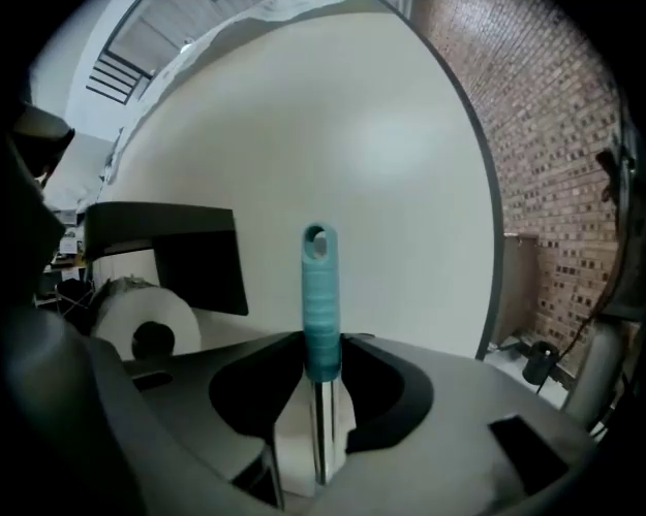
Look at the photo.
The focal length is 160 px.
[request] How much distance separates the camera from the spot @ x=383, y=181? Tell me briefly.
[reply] It's 10.2 cm away.
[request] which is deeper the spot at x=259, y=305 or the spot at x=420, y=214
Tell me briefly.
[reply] The farther one is the spot at x=259, y=305.
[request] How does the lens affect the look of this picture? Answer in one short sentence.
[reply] The wide fisheye lens bends straight edges into curves and leaves the corners dark.
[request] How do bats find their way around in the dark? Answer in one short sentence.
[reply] Most bats make high-pitched calls and listen for the echoes, which is called echolocation.
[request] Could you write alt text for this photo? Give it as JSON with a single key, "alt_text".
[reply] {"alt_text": "Fisheye view of a gripper holding a tool by its metal shaft above a pale table, with a white paper roll and a black object to the left."}
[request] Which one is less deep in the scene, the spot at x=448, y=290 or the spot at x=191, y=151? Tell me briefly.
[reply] The spot at x=448, y=290 is closest.
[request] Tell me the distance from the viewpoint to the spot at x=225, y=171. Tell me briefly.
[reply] Around 12.3 cm.
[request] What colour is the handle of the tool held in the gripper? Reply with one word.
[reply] Teal
